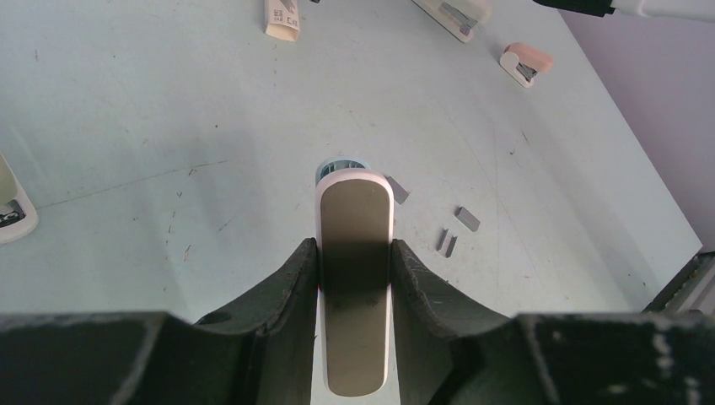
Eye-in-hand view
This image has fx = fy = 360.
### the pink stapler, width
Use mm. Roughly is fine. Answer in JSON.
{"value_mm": 57}

